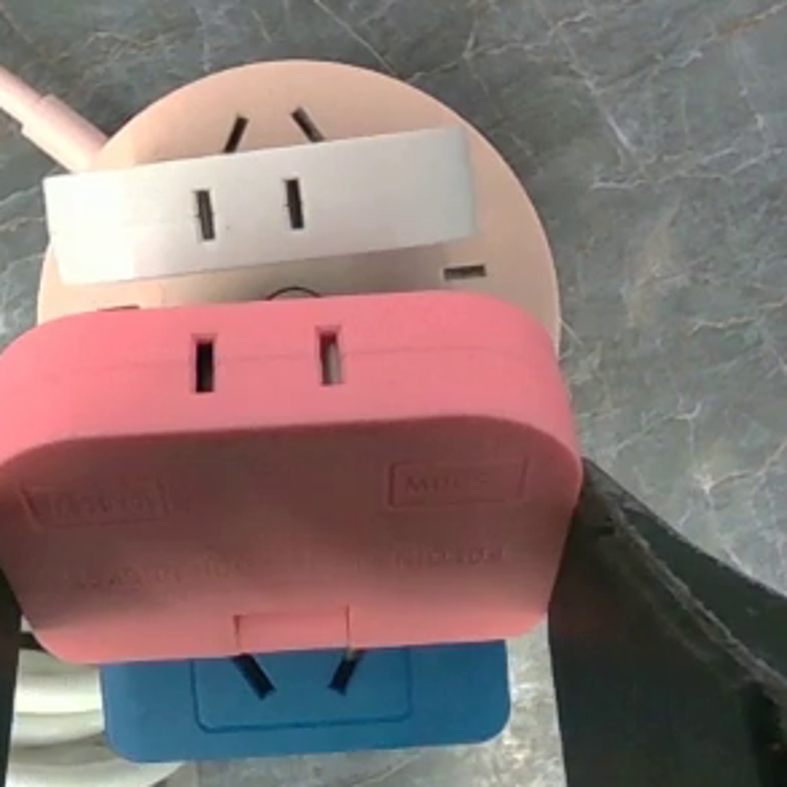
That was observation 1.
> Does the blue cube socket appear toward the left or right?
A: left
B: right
A
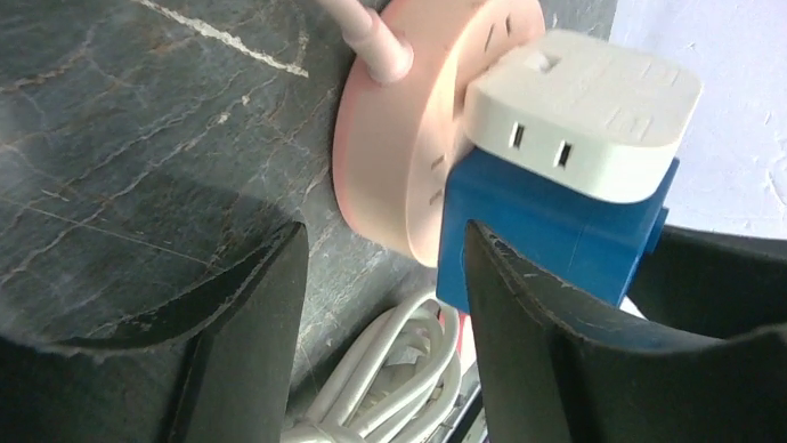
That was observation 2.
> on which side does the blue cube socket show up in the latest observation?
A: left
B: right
B
